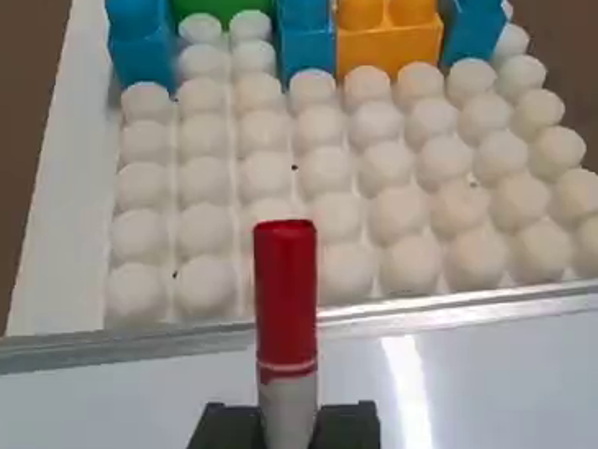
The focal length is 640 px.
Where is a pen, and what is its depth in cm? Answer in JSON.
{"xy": [285, 315], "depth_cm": 12.4}
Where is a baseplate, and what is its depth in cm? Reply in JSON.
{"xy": [343, 202], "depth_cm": 31.0}
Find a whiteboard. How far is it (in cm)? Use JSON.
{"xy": [588, 413], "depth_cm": 25.8}
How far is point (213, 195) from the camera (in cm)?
31.3
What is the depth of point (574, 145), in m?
0.335
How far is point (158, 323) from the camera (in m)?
0.275
